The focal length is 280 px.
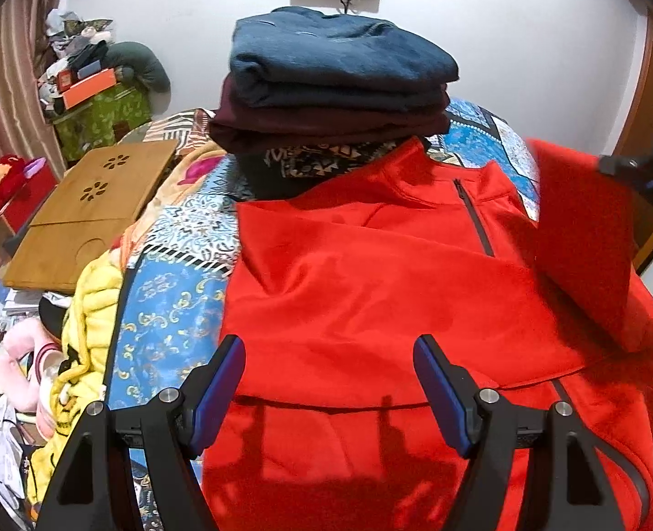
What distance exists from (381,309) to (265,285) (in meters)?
0.103

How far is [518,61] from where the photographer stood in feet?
3.070

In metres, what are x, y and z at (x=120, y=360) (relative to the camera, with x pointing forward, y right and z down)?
(0.192, -0.186, 0.085)

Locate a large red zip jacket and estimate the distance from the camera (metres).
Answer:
[375, 301], 0.228 metres

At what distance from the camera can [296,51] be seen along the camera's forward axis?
0.194m

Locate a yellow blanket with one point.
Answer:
(87, 320)

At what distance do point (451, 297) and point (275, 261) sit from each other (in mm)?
162

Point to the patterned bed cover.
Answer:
[178,301]

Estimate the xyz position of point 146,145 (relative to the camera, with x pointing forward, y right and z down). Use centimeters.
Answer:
(61.0, -50.2, -33.4)

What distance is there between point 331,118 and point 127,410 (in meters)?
0.273

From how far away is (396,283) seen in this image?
240 mm

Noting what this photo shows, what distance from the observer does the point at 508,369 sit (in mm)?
176

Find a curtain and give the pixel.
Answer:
(0, 109)

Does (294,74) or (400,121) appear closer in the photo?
(294,74)

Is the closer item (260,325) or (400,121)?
(260,325)

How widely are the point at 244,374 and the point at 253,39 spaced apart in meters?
0.293

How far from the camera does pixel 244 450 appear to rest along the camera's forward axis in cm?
15.7

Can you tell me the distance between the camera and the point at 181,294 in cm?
22.7

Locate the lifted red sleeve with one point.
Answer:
[589,246]

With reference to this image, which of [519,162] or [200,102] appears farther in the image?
[200,102]

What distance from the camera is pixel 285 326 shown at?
0.216 meters

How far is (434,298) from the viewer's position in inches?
9.03
